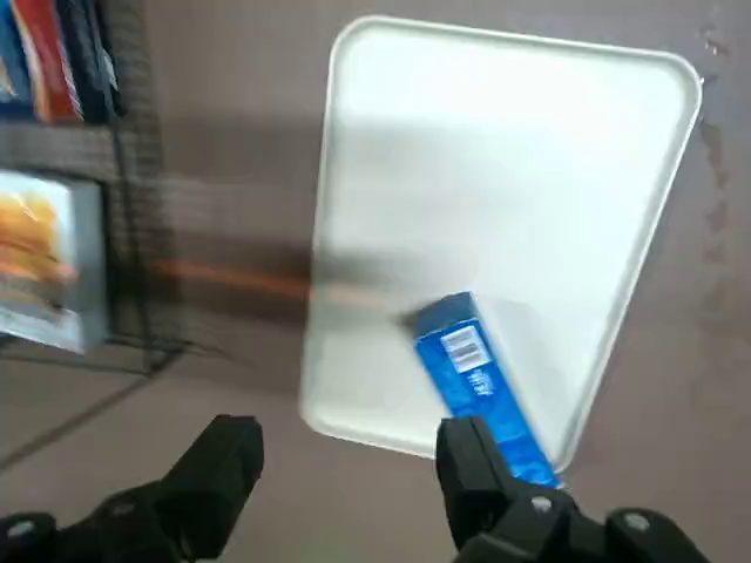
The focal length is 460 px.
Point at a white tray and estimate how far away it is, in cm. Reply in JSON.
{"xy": [499, 167], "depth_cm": 35.7}
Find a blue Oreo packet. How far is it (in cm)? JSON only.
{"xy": [454, 351], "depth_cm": 35.1}
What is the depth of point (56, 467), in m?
0.556
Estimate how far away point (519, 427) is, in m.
0.368
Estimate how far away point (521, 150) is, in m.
0.350
